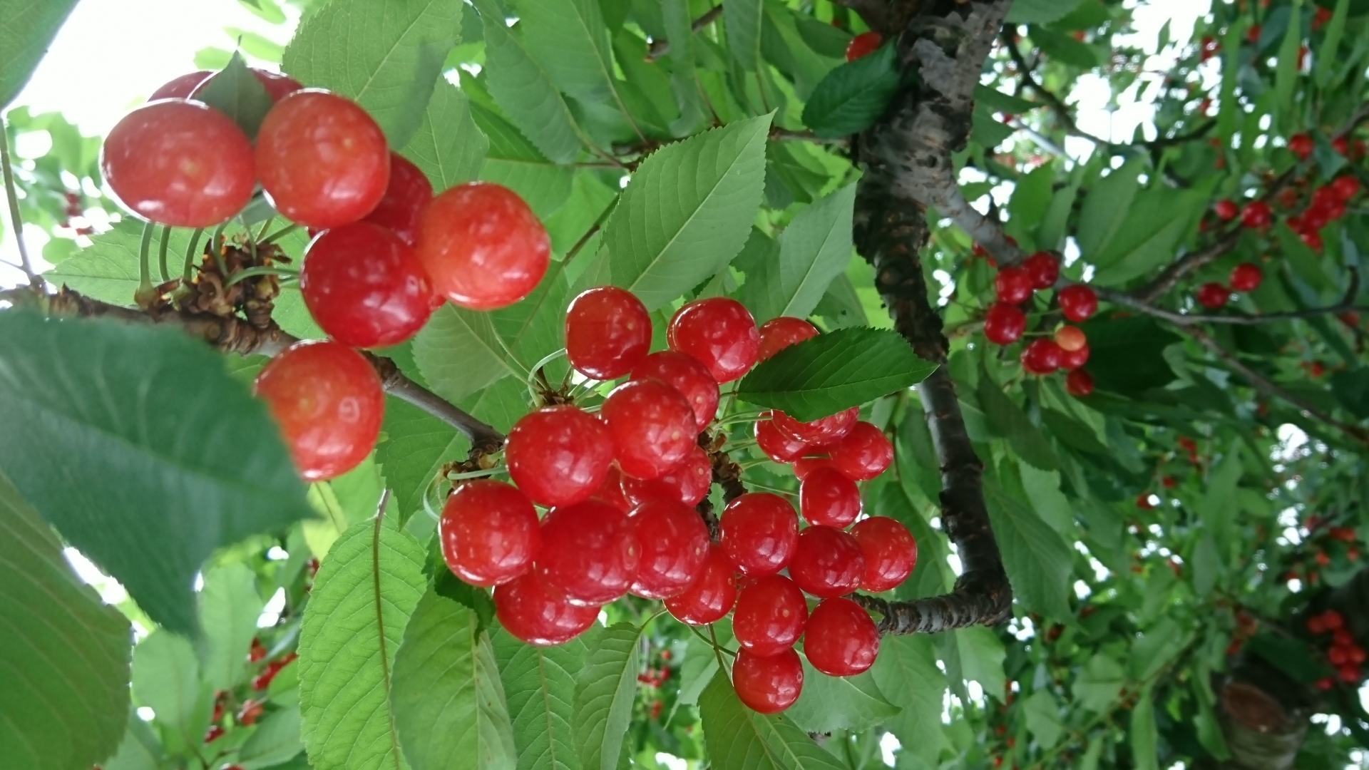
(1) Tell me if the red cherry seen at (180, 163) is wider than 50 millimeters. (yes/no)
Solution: no
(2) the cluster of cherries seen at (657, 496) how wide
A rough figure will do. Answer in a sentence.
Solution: The cluster of cherries seen at (657, 496) is approximately 97 millimeters in width.
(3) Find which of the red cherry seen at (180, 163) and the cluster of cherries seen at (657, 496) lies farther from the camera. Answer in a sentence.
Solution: Measured from the camera, the farther of the red cherry seen at (180, 163) and the cluster of cherries seen at (657, 496) is the cluster of cherries.
